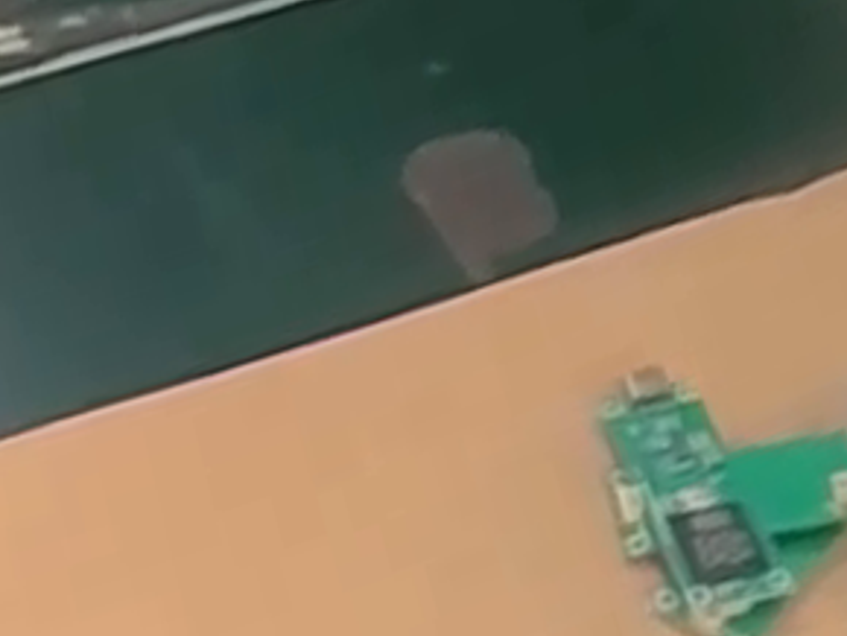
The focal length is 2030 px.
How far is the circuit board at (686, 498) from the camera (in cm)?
37.0
